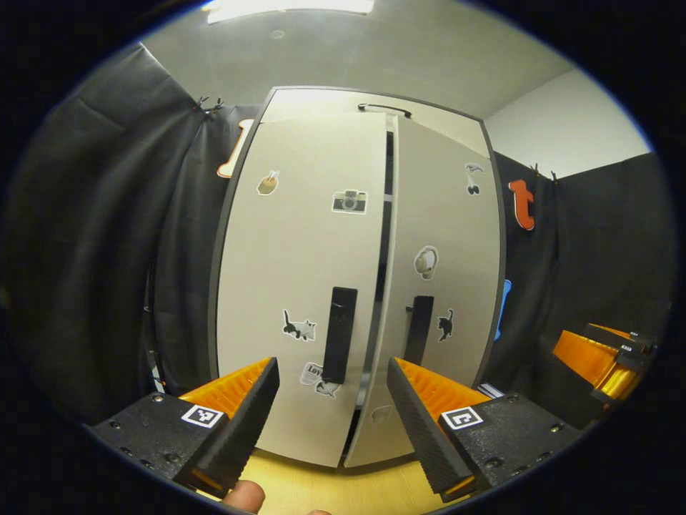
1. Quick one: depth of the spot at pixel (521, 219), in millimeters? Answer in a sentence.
The spot at pixel (521, 219) has a depth from the camera of 571 mm.
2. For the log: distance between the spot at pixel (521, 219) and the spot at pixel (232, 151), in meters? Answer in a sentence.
In the real scene, the spot at pixel (521, 219) and the spot at pixel (232, 151) are separated by 1.038 m, point to point.
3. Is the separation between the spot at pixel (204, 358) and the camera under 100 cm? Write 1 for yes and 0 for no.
1
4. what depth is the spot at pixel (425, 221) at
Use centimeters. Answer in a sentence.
Seen from the camera, the spot at pixel (425, 221) lies at a depth of 28.1 cm.
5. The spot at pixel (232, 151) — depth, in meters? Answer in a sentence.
The camera is separated from the spot at pixel (232, 151) by 0.686 m.
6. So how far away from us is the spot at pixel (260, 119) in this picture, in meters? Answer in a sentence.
The distance from the camera to the spot at pixel (260, 119) is 0.348 m.
